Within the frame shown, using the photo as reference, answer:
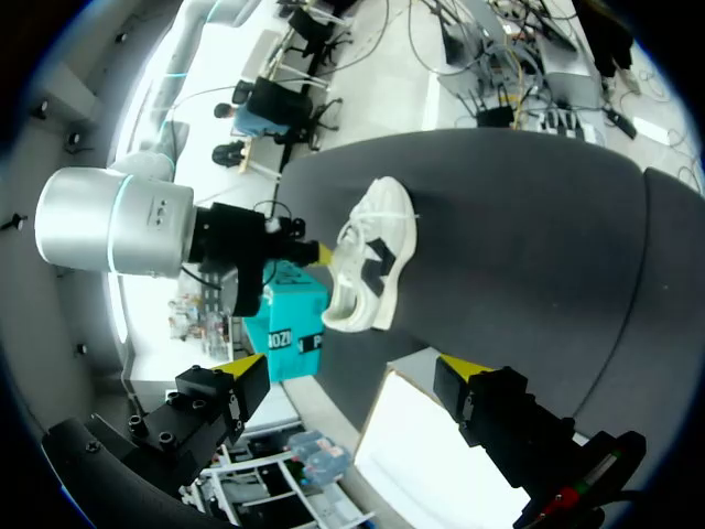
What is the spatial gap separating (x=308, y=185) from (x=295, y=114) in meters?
1.715

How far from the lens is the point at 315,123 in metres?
2.159

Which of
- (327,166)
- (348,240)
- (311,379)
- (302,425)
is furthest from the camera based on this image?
(302,425)

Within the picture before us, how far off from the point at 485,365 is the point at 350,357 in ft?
1.100

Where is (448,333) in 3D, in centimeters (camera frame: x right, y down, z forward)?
(15.0, 9.8, 33.3)

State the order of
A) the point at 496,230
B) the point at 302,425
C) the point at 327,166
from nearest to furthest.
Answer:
the point at 496,230 → the point at 327,166 → the point at 302,425

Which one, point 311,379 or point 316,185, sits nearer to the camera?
point 316,185

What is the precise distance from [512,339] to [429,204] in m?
0.251

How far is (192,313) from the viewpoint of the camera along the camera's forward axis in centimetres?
285.6

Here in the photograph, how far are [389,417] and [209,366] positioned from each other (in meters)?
3.820

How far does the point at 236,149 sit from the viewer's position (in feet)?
7.814

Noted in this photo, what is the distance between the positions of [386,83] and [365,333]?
6.421ft

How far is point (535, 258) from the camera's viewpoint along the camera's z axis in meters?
0.228

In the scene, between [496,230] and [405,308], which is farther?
[405,308]

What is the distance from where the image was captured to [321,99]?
7.775ft

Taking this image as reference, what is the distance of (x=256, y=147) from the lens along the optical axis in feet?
8.903

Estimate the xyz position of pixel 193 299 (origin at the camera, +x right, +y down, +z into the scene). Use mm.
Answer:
(-2337, 422, 2818)

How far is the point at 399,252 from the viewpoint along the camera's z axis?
0.385 meters

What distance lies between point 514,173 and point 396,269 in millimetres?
252

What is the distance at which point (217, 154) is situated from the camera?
2347 millimetres

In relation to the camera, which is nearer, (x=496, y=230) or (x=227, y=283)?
(x=227, y=283)

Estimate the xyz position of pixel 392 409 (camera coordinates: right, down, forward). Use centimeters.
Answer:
(5.8, 20.1, 29.1)

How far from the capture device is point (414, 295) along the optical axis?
1.283ft
